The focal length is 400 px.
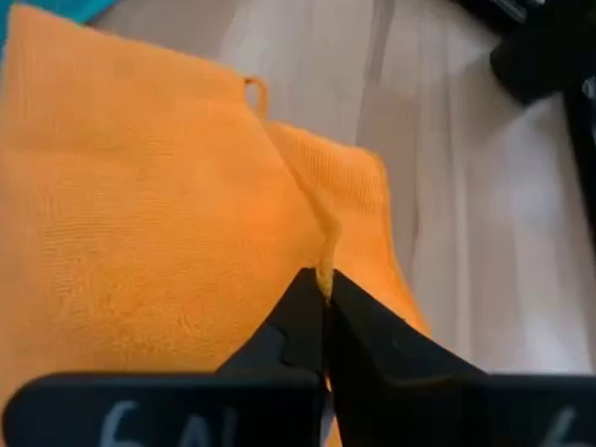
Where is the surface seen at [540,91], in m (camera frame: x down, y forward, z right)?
(-0.115, 0.363, 0.210)

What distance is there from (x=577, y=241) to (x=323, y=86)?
0.839 ft

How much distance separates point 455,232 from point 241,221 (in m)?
0.155

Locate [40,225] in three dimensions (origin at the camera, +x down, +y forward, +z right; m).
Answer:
(0.001, 0.130, -0.087)

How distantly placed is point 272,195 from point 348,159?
52 millimetres

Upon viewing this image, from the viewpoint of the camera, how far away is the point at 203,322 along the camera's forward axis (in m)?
0.147

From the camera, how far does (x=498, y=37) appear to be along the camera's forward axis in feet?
1.350

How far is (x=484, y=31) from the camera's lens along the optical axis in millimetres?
403

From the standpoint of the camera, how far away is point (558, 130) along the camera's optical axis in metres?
0.407

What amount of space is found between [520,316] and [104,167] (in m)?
0.261

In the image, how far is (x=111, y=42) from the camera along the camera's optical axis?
167mm

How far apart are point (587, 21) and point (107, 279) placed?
35.7cm

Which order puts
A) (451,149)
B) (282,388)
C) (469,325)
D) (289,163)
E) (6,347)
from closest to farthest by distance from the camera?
(282,388)
(6,347)
(289,163)
(469,325)
(451,149)

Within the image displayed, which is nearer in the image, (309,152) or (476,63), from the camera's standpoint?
(309,152)

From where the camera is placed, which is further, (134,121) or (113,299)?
(134,121)

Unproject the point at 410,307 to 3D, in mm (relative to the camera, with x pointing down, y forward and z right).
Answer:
(42, 209, 56)

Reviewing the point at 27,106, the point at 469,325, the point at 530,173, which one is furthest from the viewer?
the point at 530,173

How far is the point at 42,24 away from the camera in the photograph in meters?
0.154

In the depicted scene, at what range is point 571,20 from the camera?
1.017 feet

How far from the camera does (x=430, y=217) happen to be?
0.839 ft

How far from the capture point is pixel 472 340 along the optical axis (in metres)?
0.237

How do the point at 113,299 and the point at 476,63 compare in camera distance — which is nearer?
the point at 113,299

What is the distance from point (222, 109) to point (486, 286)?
193 millimetres
